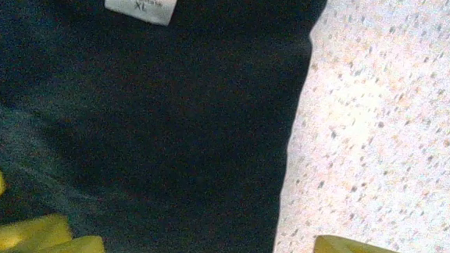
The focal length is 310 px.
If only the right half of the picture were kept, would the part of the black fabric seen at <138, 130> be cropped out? yes
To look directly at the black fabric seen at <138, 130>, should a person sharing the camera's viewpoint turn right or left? left
